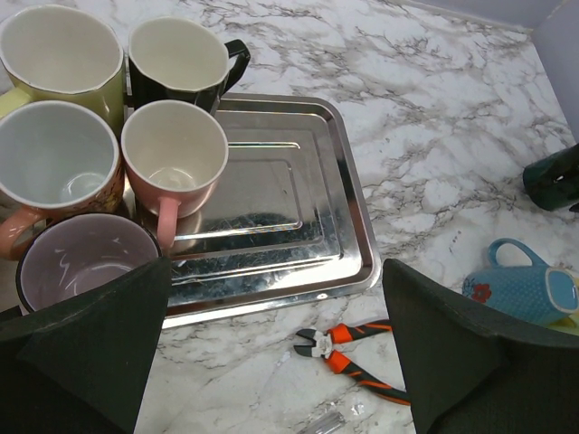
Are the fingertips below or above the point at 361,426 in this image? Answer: Above.
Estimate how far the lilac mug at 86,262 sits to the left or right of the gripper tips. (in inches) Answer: Left: 6.7 in.
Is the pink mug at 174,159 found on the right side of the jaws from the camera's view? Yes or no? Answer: No.
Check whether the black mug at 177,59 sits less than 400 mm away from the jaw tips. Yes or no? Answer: Yes.
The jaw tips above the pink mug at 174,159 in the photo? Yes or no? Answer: No.
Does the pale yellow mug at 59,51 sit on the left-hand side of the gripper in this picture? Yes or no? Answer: Yes.
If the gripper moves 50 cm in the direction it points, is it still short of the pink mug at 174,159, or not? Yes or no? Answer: No.
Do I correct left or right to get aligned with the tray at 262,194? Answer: Left.
